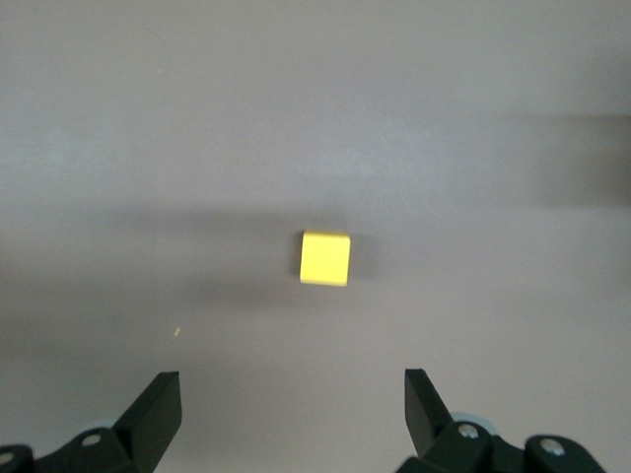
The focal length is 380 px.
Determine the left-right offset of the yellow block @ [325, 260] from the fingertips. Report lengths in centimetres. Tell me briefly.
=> Just about 2.1 cm to the right.
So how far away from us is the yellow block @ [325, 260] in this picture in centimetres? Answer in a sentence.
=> It's about 40.1 cm away.
